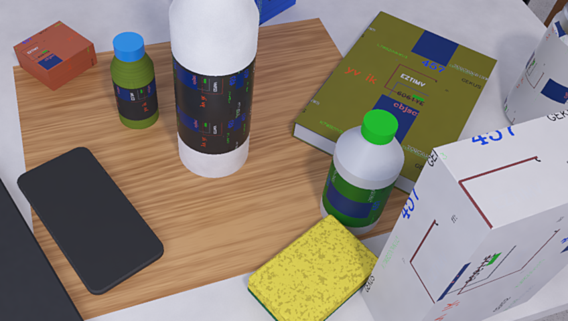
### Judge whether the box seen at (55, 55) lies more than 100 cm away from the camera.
No

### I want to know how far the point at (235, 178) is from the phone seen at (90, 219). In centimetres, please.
15.2 cm

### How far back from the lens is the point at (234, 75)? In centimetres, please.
49.0 cm

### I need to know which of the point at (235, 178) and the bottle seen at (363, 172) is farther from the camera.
The point at (235, 178)

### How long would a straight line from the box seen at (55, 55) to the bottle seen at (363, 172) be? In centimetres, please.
38.3 cm

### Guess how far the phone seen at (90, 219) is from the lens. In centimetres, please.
54.6 cm

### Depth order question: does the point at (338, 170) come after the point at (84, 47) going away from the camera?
No

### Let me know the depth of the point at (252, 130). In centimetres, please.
64.6 cm

